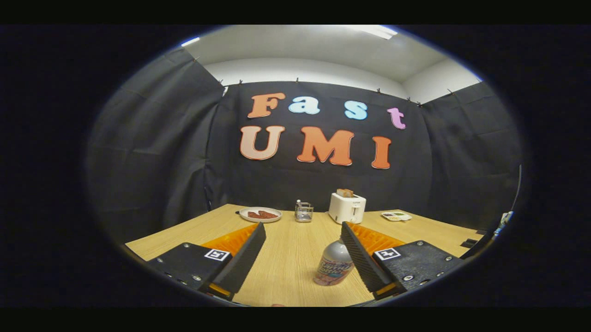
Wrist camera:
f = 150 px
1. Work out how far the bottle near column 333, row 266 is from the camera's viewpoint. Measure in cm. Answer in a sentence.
The bottle near column 333, row 266 sits 19.0 cm from the camera.
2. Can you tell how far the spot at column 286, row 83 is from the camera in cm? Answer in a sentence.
Looking through the camera, the spot at column 286, row 83 is about 81.5 cm away.
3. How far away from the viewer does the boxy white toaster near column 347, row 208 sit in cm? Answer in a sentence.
From where the picture was taken, the boxy white toaster near column 347, row 208 is about 58.3 cm away.
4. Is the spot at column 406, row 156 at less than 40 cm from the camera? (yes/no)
no
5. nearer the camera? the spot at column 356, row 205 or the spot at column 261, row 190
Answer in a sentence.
In the comparison between the spot at column 356, row 205 and the spot at column 261, row 190, the closer to the camera is the spot at column 356, row 205.
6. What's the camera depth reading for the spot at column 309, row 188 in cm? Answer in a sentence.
The spot at column 309, row 188 sits 80.5 cm from the camera.
